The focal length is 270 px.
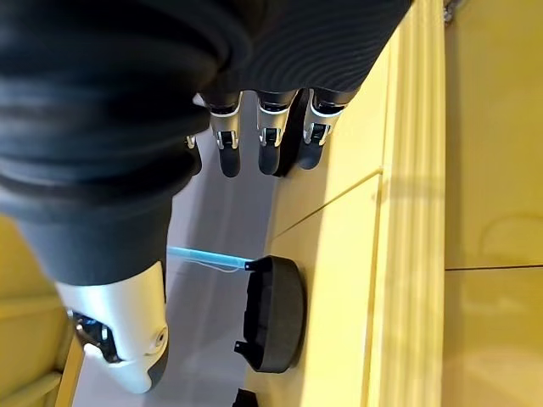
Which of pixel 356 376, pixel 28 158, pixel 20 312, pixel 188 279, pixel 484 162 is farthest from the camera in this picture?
pixel 188 279

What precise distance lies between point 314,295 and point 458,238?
8.94 inches

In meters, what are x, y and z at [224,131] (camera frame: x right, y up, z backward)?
(-0.020, 0.050, -0.158)

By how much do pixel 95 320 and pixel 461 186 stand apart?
0.455 metres

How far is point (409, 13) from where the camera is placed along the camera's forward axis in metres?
0.237

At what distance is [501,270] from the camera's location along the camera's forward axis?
29.8 centimetres

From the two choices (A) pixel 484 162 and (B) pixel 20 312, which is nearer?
(A) pixel 484 162

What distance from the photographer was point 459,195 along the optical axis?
38.0 centimetres

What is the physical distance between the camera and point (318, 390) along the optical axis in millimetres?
245

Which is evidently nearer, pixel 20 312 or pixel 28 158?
pixel 28 158

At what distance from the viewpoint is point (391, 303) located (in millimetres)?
183

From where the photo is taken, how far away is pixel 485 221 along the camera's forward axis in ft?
1.088

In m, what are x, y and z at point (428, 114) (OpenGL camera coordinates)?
(0.138, 0.082, -0.218)

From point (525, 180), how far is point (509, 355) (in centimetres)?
18.7

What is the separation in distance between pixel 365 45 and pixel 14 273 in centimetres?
51.2

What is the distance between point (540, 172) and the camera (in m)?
0.276

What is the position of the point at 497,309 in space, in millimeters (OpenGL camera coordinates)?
(261, -101, -292)

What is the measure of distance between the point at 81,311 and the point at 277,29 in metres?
0.085

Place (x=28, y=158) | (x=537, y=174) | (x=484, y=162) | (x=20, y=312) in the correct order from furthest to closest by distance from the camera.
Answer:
1. (x=20, y=312)
2. (x=484, y=162)
3. (x=537, y=174)
4. (x=28, y=158)

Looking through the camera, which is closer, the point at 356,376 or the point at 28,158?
the point at 28,158

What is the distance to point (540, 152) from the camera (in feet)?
0.919

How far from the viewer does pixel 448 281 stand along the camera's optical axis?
0.364m

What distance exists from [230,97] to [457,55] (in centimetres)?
51.0
